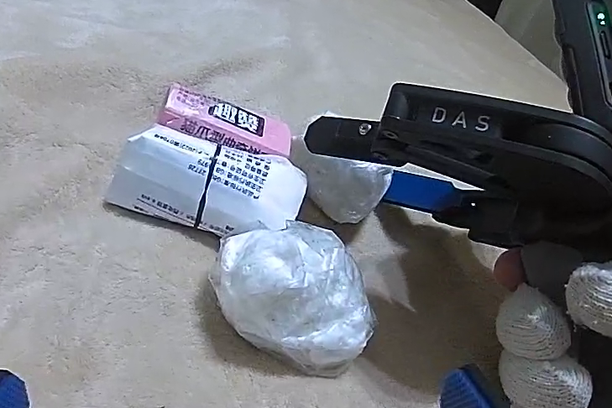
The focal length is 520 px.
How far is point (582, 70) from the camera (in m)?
0.153
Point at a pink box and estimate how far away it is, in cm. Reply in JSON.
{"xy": [195, 113], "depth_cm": 23.4}
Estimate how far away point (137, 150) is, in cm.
20.3
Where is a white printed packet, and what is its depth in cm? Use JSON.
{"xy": [181, 178], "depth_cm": 20.6}
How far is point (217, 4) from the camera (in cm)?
42.2
